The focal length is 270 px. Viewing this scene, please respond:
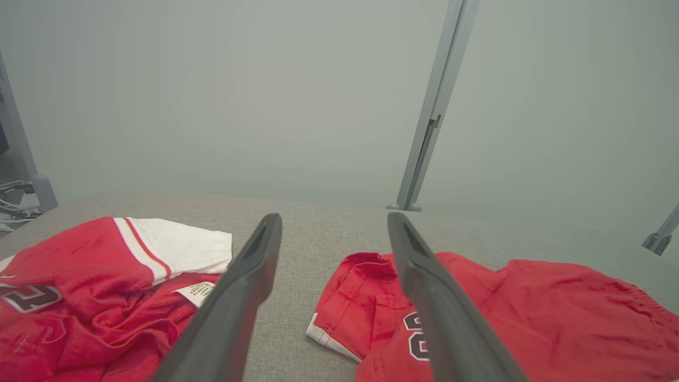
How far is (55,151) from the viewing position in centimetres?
60.7

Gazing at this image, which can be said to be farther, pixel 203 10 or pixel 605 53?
pixel 605 53

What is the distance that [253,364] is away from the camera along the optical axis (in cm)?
19.7

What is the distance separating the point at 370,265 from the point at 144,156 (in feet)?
2.10

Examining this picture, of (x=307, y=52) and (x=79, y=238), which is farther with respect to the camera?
(x=307, y=52)

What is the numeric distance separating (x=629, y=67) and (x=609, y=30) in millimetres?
126

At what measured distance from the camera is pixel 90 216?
0.35 metres

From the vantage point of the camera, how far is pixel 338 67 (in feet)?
1.98

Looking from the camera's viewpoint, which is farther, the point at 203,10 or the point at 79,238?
the point at 203,10

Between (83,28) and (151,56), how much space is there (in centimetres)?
13.2

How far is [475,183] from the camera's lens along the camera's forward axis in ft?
2.60

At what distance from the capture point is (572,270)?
0.852ft

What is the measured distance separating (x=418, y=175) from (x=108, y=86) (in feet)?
2.54

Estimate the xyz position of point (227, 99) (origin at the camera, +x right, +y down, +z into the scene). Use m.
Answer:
(-0.254, -0.208, 0.606)

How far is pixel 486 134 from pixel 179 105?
77.1 centimetres

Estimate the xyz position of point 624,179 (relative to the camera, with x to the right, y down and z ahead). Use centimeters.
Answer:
(90.1, -3.5, 81.1)

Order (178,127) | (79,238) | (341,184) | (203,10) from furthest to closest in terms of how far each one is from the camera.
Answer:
(341,184)
(178,127)
(203,10)
(79,238)

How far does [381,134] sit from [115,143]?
2.095 feet

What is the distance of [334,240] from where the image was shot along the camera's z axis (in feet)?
1.15

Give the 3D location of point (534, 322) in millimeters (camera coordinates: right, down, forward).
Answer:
(162, 110, 222)

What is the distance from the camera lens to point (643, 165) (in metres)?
0.79

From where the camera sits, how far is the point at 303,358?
206mm

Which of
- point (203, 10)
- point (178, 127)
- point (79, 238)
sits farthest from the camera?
point (178, 127)
